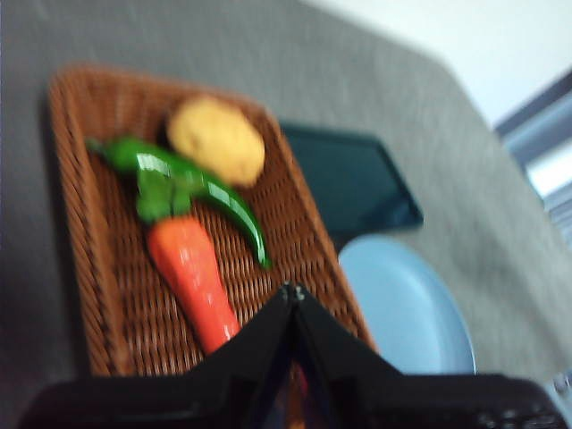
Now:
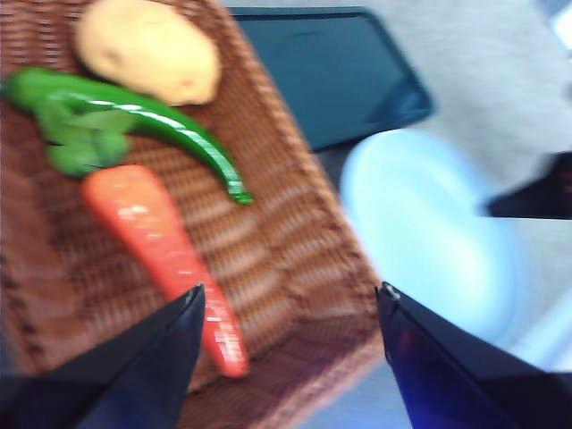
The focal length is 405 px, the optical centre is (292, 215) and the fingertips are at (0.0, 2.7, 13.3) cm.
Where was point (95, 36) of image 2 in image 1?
[185, 126]
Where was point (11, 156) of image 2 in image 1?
[100, 202]
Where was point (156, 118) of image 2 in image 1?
[215, 188]
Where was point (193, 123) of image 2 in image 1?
[240, 199]
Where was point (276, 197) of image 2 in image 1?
[295, 265]
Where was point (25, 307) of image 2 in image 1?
[107, 310]
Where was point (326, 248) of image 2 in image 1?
[334, 309]
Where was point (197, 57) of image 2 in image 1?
[253, 151]
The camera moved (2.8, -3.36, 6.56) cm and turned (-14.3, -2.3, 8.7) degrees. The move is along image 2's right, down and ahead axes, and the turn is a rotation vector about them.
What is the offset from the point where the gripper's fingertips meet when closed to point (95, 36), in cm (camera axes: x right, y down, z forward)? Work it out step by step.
Match in image 1: (185, 126)
Lens distortion: small
With the camera's turn undone = (185, 126) rotated by (14.3, 2.3, -8.7) degrees = (173, 32)
Parallax in x = 173 - 95 = 78 px
Pixels from centre = 173 - 292 = -119 px
Depth = (focal length · move right - pixels from centre · move ahead) / parallax = (405 · 2.8 - (-119) · 6.56) / 78 = (1134 - (-780.64)) / 78 = 1914.64 / 78 = 24.5 cm
Right of the camera = (x - centre x) · depth / focal length = (95 - 292) · 24.5 / 405 = -11.9 cm
Down from the camera = (y - centre y) · depth / focal length = (36 - 215) · 24.5 / 405 = -10.8 cm
From the fingertips = (right, down, depth) - fingertips = (-11.9, -10.8, 24.5) - (0.0, 2.7, 13.3) = (-11.9, -13.5, 11.2) cm
Would the fingertips close on that exact spot? no
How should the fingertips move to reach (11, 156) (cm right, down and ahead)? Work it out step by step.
Match in image 1: (100, 202)
Lens distortion: small
With the camera's turn undone = (100, 202) rotated by (14.3, 2.3, -8.7) degrees = (107, 128)
Parallax in x = 107 - 11 = 96 px
Pixels from centre = 107 - 292 = -185 px
Depth = (focal length · move right - pixels from centre · move ahead) / parallax = (405 · 2.8 - (-185) · 6.56) / 96 = (1134 - (-1213.6)) / 96 = 2347.6 / 96 = 24.5 cm
Right of the camera = (x - centre x) · depth / focal length = (11 - 292) · 24.5 / 405 = -17.0 cm
Down from the camera = (y - centre y) · depth / focal length = (156 - 215) · 24.5 / 405 = -3.6 cm
From the fingertips = (right, down, depth) - fingertips = (-17.0, -3.6, 24.5) - (0.0, 2.7, 13.3) = (-17.0, -6.3, 11.2) cm
Would the fingertips close on that exact spot? no
